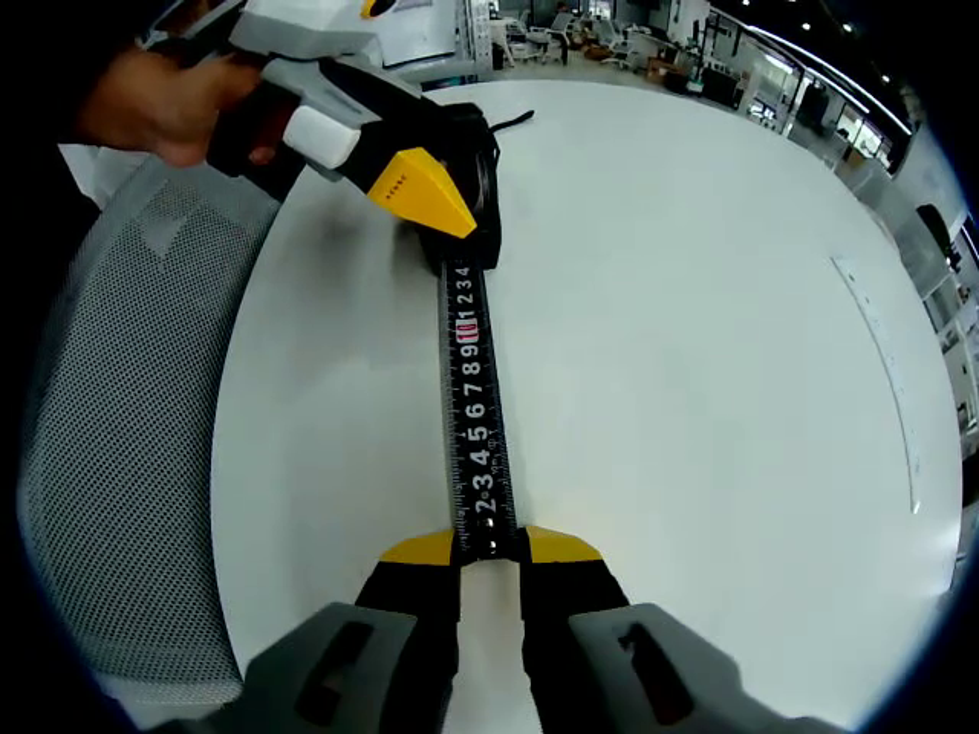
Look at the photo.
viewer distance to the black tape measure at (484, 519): 0.113 m
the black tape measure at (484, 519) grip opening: 0.023 m
